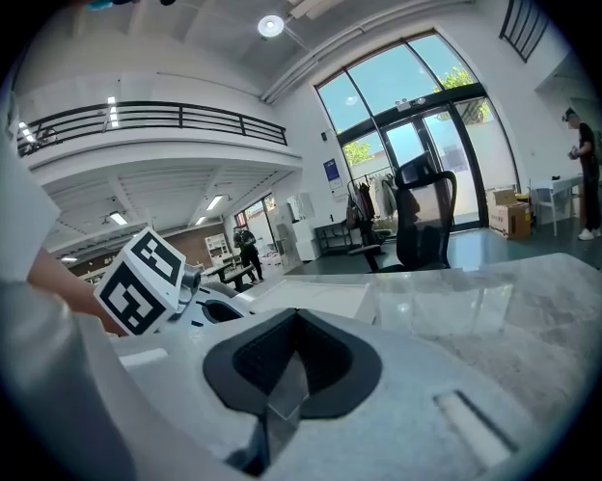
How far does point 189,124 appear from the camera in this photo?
5.789 feet

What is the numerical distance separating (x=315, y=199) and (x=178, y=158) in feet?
9.30

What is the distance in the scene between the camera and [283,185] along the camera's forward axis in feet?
12.93

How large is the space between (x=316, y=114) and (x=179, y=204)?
4346mm

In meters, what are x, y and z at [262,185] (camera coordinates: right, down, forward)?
(-1.199, -1.730, 4.334)

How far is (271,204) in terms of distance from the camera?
4.67 metres

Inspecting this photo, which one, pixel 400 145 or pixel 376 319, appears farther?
pixel 400 145

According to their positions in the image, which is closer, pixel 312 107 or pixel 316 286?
pixel 316 286

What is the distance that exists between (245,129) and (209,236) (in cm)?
439.5

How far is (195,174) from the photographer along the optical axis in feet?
8.05

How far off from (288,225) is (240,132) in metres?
2.38

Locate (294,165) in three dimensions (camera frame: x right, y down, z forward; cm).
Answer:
(-15.1, -182.3, 328.5)

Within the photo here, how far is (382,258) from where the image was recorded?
2.23 metres

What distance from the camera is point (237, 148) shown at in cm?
227.8

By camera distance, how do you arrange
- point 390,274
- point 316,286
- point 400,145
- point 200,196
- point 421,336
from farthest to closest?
point 200,196
point 400,145
point 390,274
point 316,286
point 421,336

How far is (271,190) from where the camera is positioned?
425.9cm

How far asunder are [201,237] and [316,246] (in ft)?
15.90

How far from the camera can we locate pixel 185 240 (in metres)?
4.83

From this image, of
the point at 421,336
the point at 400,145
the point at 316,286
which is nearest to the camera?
the point at 421,336

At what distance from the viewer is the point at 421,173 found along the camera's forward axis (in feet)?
2.17

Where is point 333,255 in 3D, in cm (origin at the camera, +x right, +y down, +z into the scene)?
(72.3, 34.7, 320.6)

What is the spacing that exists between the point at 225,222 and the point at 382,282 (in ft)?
21.12

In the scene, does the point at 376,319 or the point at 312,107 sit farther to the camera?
the point at 312,107
